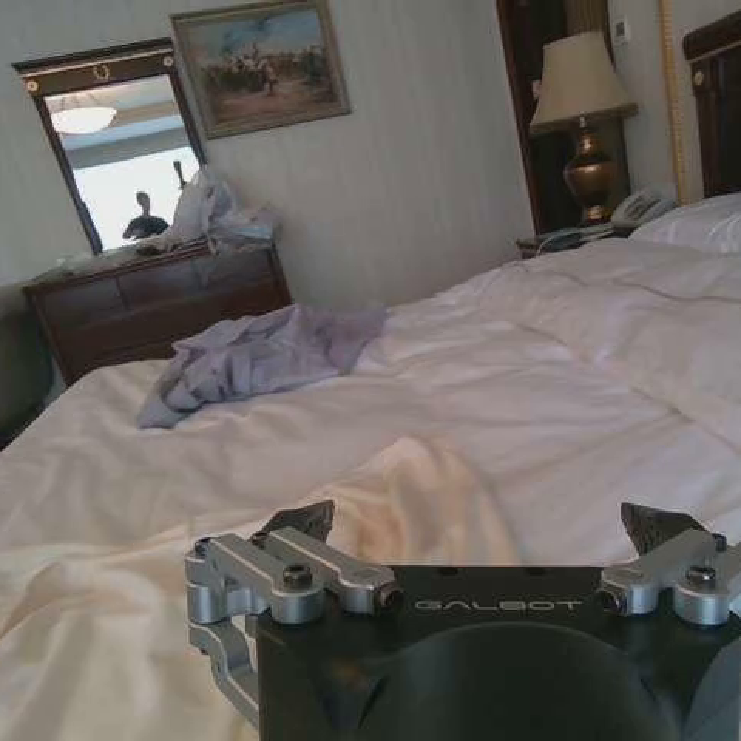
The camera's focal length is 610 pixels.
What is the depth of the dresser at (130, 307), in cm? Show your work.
Physical size ≈ 113.4 cm
Edge pixels: (45, 334), (278, 262)
Apparent size = sqrt((278 - 45)^2 + (334 - 262)^2) = 244 px
Depth = focal length * physical size / apparent size = 610 * 113.4 / 244 = 283.5 cm
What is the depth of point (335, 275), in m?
3.58
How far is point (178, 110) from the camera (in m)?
3.13
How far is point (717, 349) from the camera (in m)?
0.70
